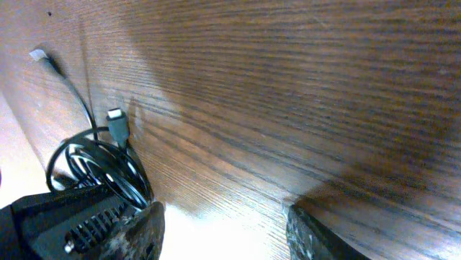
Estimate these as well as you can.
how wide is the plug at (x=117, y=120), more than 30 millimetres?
No

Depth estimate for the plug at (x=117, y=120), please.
164 millimetres

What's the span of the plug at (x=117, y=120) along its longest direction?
31 millimetres

